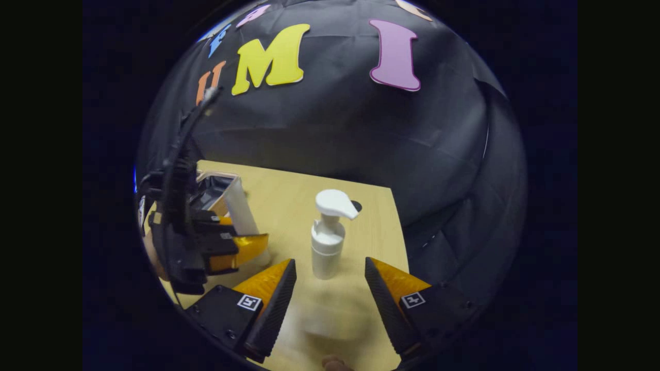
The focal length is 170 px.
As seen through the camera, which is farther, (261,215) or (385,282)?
(261,215)

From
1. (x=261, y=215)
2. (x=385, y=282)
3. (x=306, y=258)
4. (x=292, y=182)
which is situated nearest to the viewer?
(x=385, y=282)

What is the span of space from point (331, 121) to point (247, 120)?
33.9 centimetres

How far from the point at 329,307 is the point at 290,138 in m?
0.621

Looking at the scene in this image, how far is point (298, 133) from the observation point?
0.583 m

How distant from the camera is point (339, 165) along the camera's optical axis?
25.59 inches

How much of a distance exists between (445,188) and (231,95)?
1.028 metres

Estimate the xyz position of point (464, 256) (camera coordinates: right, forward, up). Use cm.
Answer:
(63.1, 54.5, -28.9)

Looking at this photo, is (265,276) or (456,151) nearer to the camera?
(265,276)

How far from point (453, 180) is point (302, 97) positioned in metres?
0.716

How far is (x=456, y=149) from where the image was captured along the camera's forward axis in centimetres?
49.8

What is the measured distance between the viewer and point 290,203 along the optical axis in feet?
1.608

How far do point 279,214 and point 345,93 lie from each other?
0.485 meters

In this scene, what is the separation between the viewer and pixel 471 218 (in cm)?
55.2

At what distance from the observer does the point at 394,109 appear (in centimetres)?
46.6

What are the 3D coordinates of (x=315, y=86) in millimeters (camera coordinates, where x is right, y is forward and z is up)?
(-40, 451, 439)

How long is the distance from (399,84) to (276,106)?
0.447 m

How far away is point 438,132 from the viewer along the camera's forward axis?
0.479m

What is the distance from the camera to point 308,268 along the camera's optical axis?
312mm

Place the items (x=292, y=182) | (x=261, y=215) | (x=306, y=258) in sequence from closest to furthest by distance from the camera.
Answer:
(x=306, y=258) → (x=261, y=215) → (x=292, y=182)

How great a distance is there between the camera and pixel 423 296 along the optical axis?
68 mm

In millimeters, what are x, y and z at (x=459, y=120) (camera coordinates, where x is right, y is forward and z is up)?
(491, 418, 342)

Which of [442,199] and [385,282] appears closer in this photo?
[385,282]
